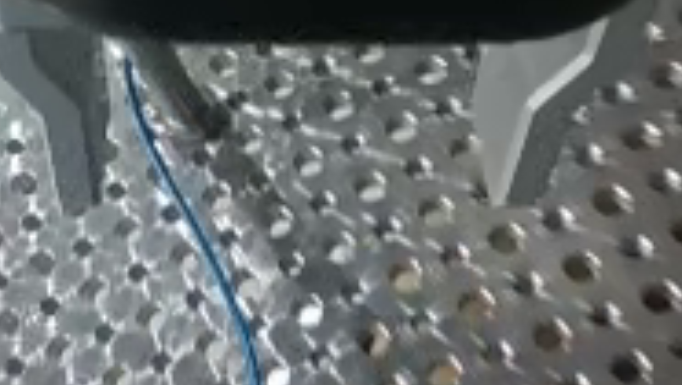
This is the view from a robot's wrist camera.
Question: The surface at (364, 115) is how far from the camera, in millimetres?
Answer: The camera is 326 mm from the surface at (364, 115).

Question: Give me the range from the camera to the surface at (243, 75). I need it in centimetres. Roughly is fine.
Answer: That's 34 cm.

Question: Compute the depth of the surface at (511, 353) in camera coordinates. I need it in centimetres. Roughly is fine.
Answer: I'd estimate 30 cm.

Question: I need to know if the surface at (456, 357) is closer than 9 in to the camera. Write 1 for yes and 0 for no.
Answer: 0

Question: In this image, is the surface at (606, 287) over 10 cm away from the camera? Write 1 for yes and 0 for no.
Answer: 1

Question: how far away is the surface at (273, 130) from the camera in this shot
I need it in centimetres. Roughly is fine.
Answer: 33 cm from the camera.

